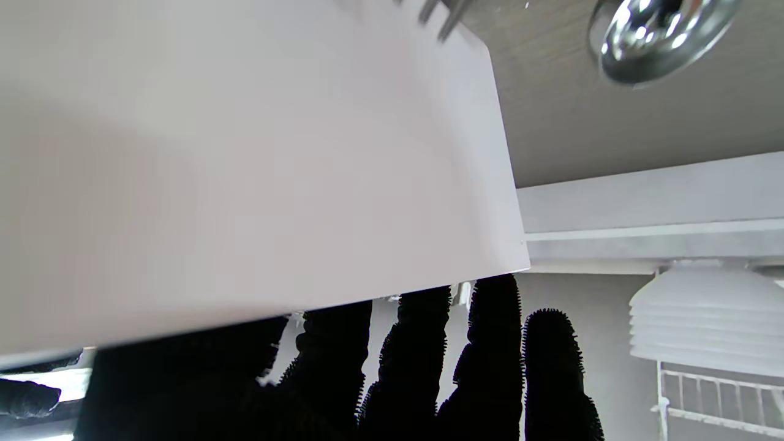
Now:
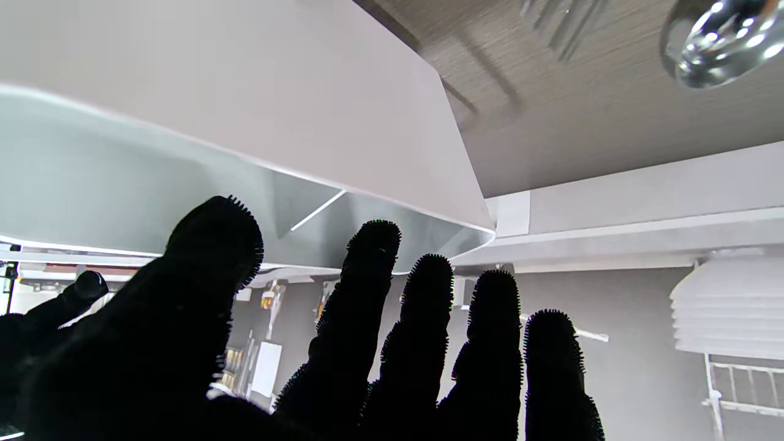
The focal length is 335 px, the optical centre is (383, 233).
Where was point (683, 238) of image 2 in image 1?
[646, 246]
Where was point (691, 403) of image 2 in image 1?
[641, 409]
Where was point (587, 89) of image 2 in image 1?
[553, 89]
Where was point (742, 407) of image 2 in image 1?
[687, 415]
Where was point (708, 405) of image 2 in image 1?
[656, 412]
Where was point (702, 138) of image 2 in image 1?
[670, 148]
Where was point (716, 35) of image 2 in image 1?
[645, 30]
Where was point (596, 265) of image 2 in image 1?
[562, 268]
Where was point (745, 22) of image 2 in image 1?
[671, 17]
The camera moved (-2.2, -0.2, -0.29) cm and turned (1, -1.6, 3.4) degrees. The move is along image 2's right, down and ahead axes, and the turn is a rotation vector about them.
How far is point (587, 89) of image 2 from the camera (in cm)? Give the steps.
Match in image 1: (553, 89)
Lens distortion: small
With the camera's turn undone = (553, 89) rotated by (-1, 1.6, -3.4) degrees = (555, 84)
Disparity in x = 555 − 587 = -32 px
Pixels from centre = 555 − 383 = 172 px
Depth = (focal length × move right − pixels from centre × move ahead) ÷ disparity = (335 × (-2.2) − 172 × (-0.29)) ÷ (-32) = (-737 − (-49.88)) ÷ (-32) = -687.12 ÷ (-32) = 21.5 cm
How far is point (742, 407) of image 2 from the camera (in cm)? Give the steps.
Match in image 1: (687, 415)
Lens distortion: too large to triangulate
Estimated depth ≈ 24.2 cm
